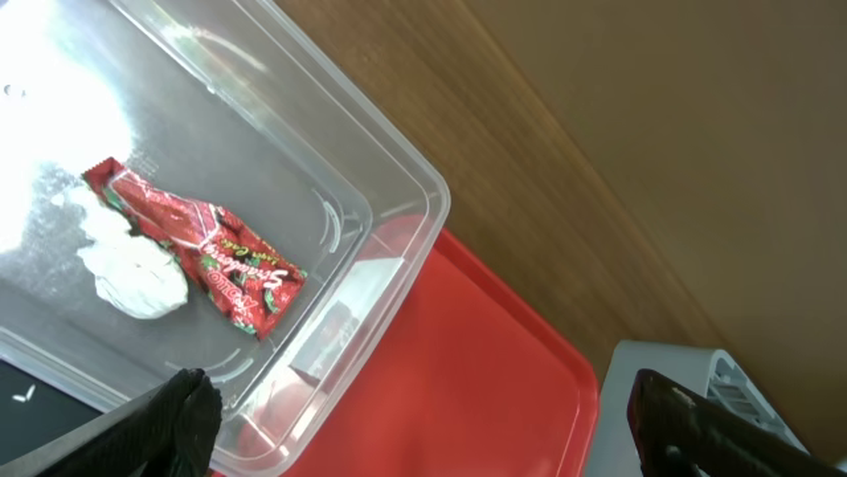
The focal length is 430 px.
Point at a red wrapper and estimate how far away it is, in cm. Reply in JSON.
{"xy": [252, 282], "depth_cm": 27.4}
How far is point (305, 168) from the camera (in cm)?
32.1
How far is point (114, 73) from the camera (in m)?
0.263
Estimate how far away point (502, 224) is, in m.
0.429
